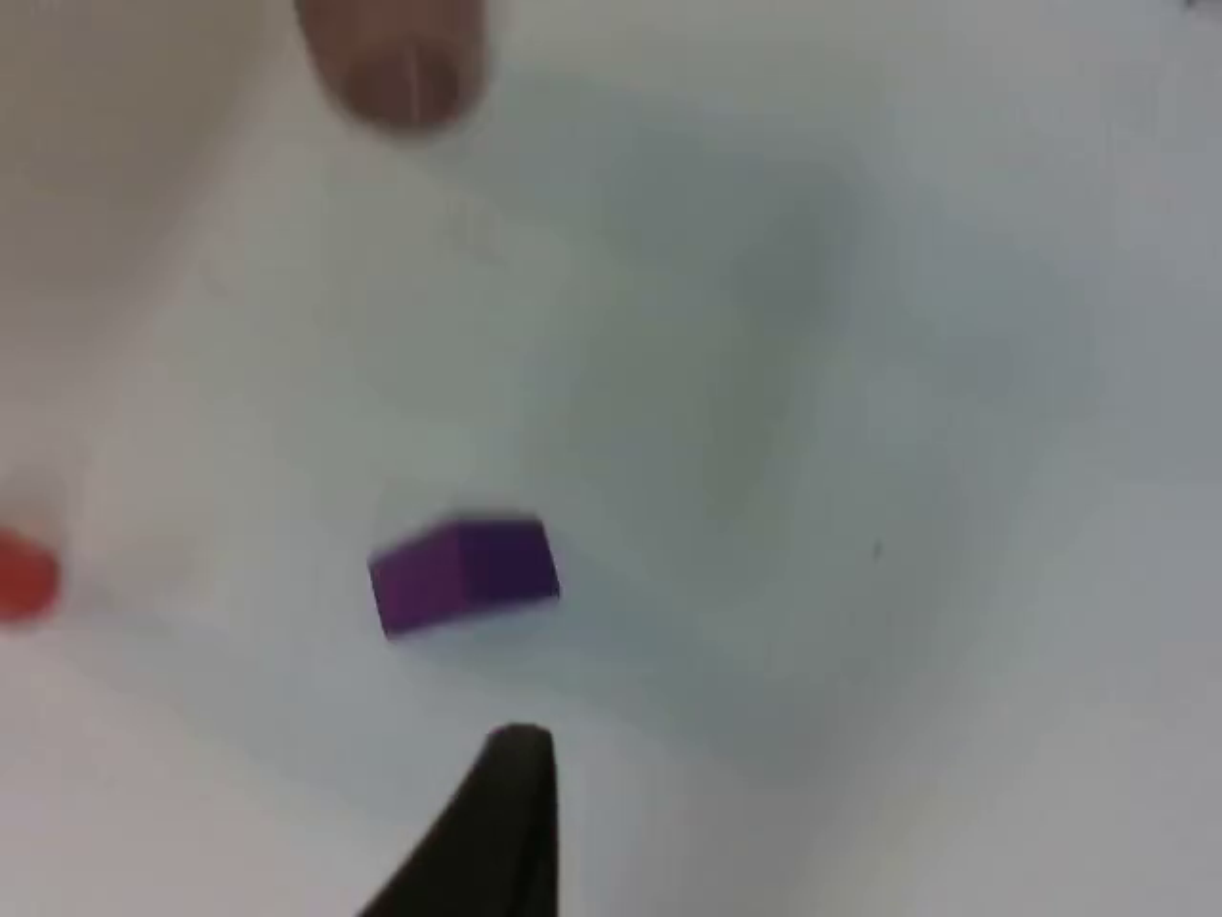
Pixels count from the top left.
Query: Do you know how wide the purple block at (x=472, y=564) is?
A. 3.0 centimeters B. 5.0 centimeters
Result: A
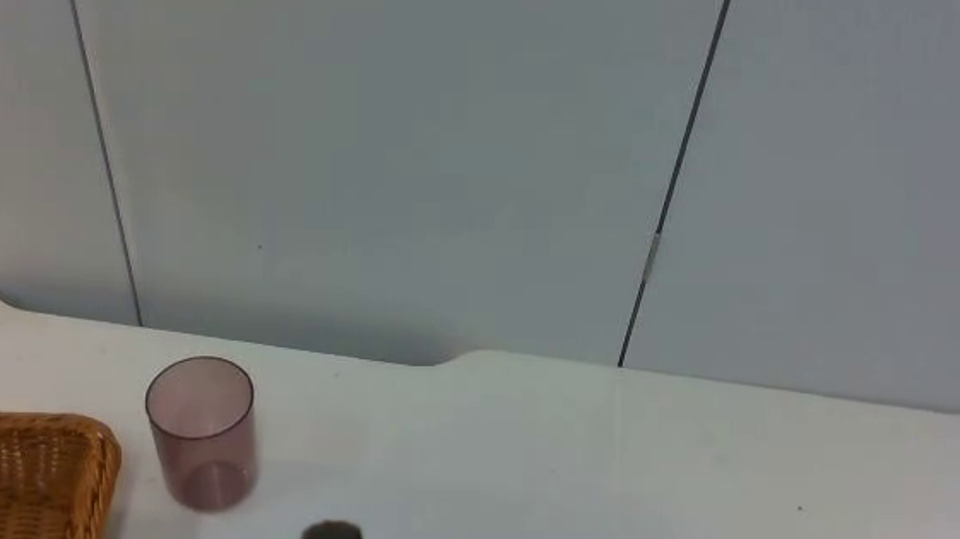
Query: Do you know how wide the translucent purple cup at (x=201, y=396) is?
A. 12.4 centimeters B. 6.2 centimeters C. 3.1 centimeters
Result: B
